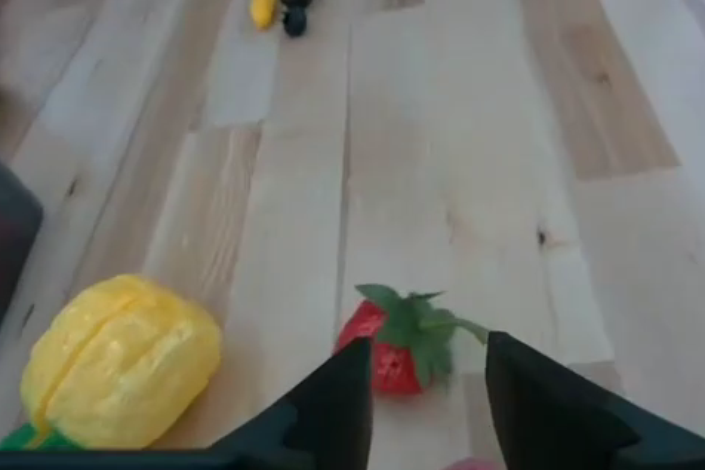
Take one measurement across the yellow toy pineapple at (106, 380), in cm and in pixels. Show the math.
Physical size: about 4.6 cm
Edge pixels: (35, 344), (178, 416)
Size in pixels = sqrt((178 - 35)^2 + (416 - 344)^2) = 160 px
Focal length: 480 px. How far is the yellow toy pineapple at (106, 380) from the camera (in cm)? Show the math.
Distance = focal length * physical size / size in pixels = 480 * 4.6 / 160 = 13.8 cm
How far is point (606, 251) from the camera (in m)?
0.17
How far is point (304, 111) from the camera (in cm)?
24.3
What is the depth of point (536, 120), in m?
0.21
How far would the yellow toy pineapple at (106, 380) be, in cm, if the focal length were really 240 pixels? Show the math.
Distance = focal length * physical size / size in pixels = 240 * 4.6 / 160 = 6.9 cm
